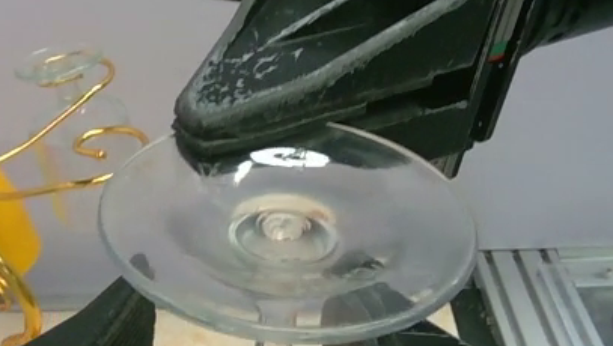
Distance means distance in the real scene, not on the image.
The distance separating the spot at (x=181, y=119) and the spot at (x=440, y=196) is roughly 5.5 cm.
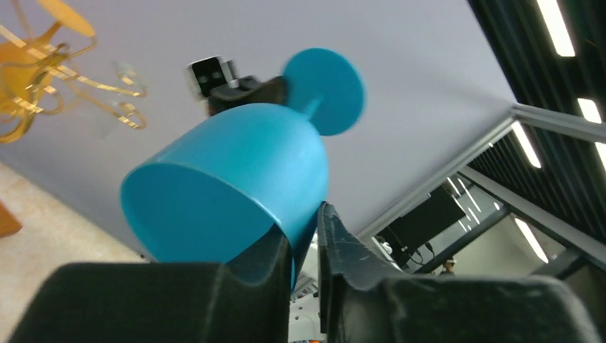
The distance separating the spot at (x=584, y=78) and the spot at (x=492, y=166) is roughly 252.1 cm.
